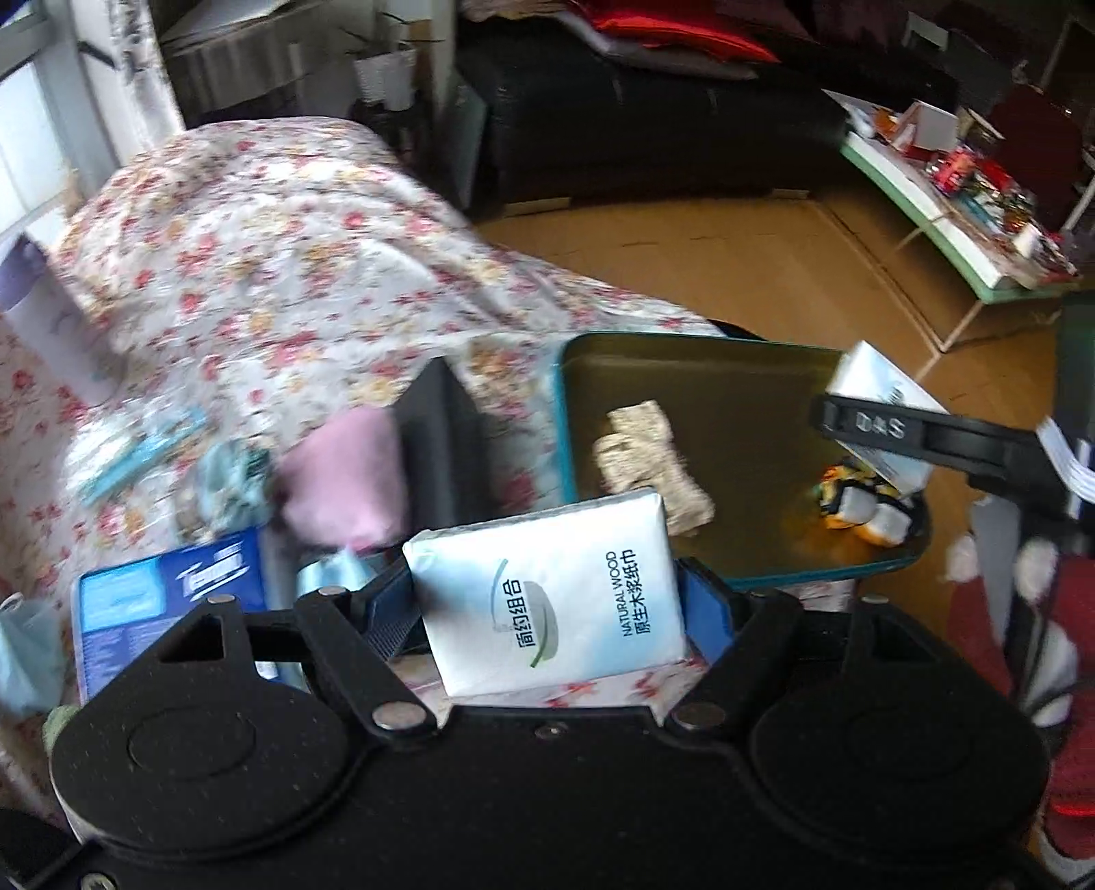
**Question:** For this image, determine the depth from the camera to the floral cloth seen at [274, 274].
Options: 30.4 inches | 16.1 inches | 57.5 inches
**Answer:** 16.1 inches

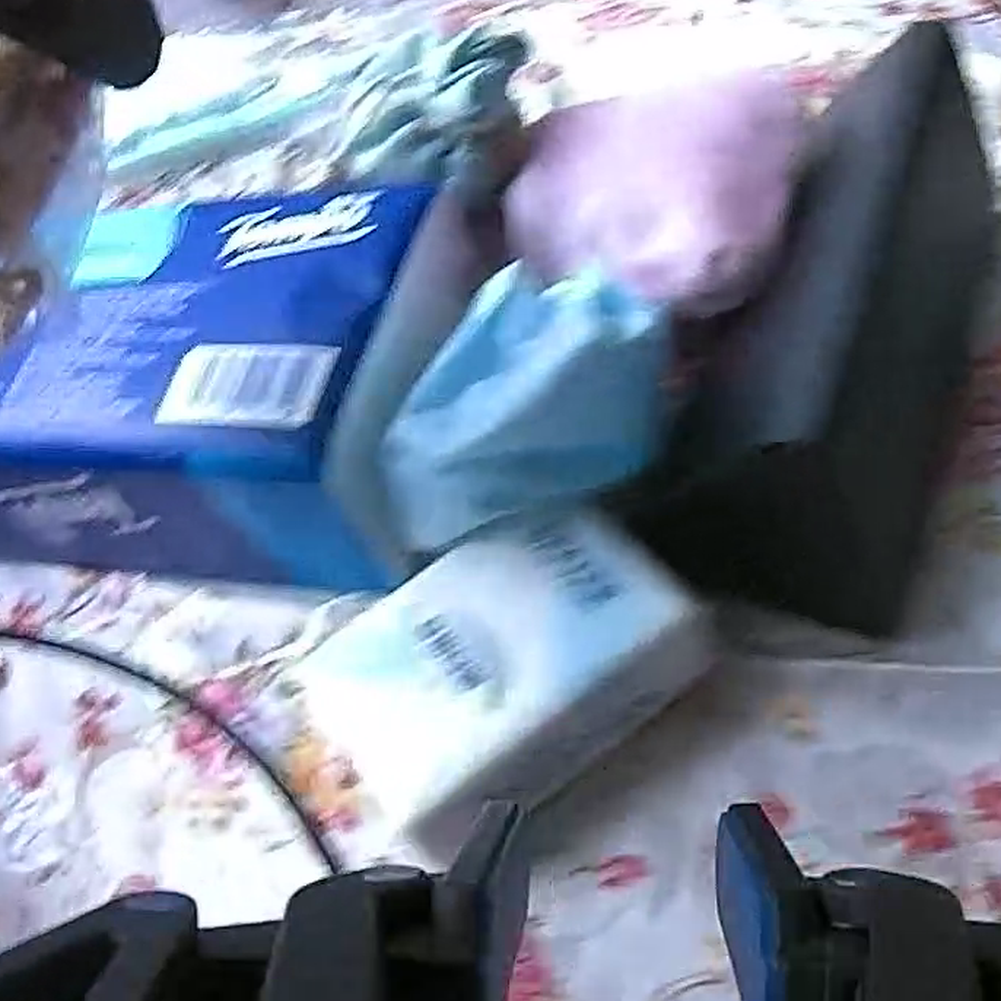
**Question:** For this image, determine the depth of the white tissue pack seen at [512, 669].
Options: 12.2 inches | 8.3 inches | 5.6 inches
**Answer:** 8.3 inches

